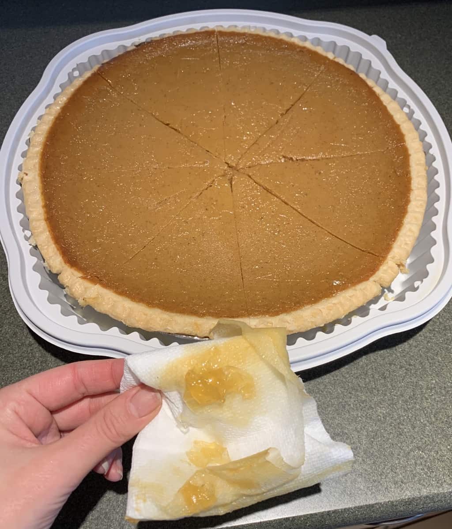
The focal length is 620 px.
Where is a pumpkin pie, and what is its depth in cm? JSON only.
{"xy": [226, 183], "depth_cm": 47.7}
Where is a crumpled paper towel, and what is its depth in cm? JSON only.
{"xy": [225, 426], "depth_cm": 35.3}
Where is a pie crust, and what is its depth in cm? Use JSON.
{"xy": [206, 323], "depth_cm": 41.8}
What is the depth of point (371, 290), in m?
0.434
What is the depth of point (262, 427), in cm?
35.4
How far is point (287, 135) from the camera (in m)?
0.498
